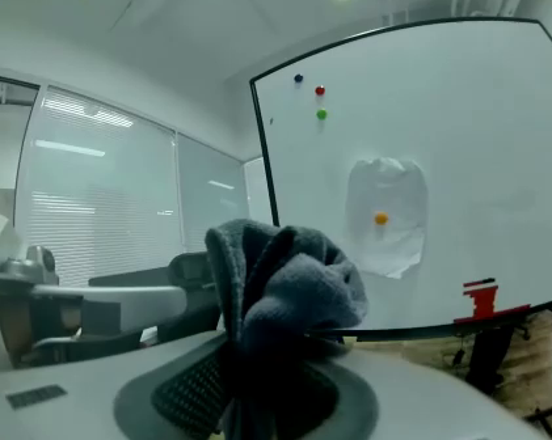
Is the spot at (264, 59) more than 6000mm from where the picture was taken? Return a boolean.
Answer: False
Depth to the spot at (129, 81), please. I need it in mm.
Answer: About 1353mm from the camera.
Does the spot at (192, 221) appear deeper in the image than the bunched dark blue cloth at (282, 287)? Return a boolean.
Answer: True
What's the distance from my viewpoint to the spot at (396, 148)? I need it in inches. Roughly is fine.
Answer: It's about 19in away.
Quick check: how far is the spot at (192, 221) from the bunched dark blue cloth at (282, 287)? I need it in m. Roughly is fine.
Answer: Just about 1.98m.
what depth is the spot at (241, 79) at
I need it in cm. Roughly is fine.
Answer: It's about 275cm away.
